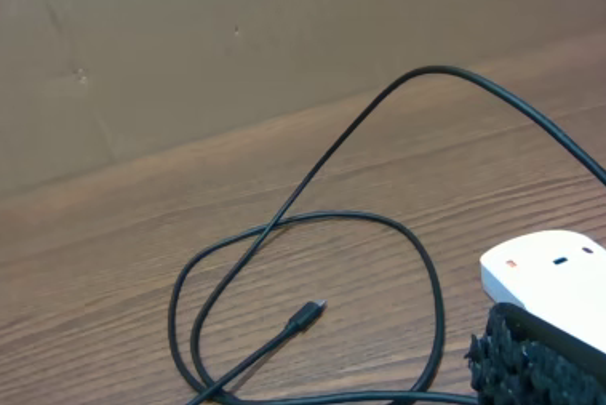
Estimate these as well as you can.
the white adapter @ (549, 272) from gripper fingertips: 0.26 m.
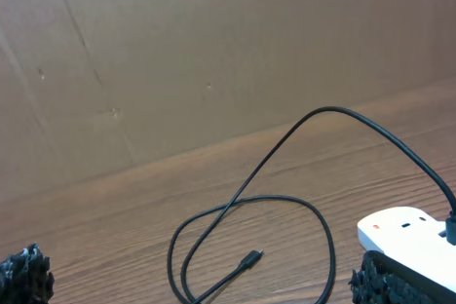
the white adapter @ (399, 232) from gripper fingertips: 0.26 m.
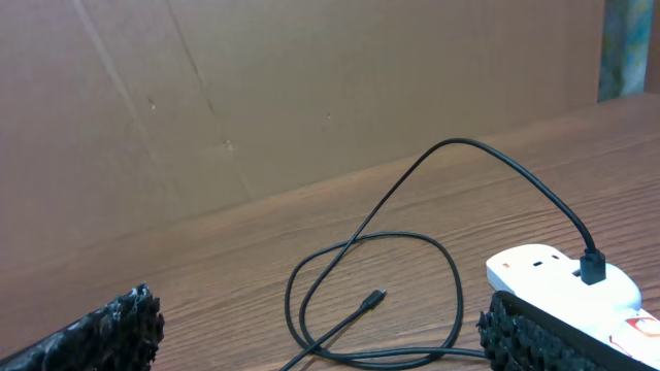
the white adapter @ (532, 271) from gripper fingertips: 0.26 m.
